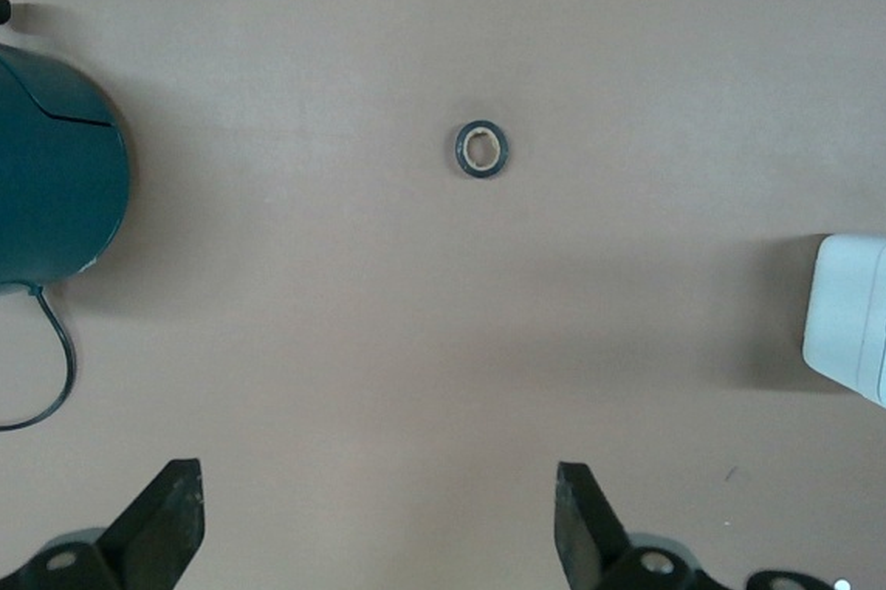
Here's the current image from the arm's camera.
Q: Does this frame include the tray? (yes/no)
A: No.
